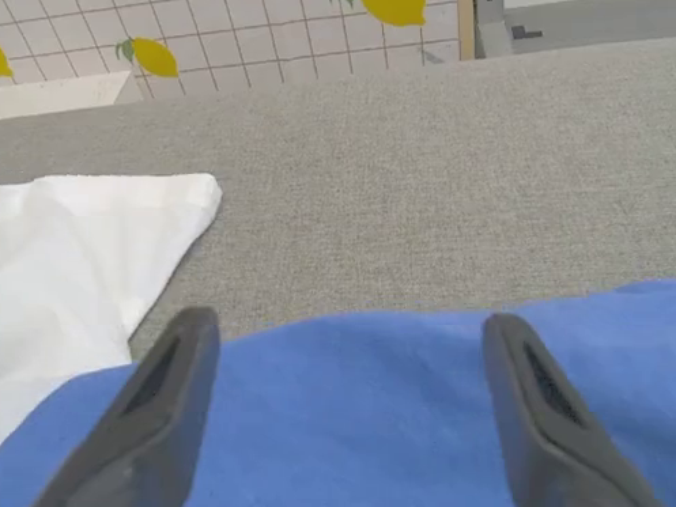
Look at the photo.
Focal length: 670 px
**Question:** depth from camera for the point at (312, 63)
A rough figure will do. Tell me briefly.
**Answer:** Its depth is about 91 centimeters.

**Question:** Find the depth of the point at (302, 498). A rough figure will do. Tell me briefly.
**Answer:** It's about 20 centimeters away.

**Question:** How far would I have to move to get from the point at (245, 442) to the point at (17, 199) in a straight line? A rough figure will do. Tell me briefly.
**Answer:** The distance is about 18 centimeters.

**Question:** Tell me the distance from the viewpoint to the point at (293, 473). A rough figure will do. Tell me briefly.
**Answer:** Somewhere near 20 centimeters.

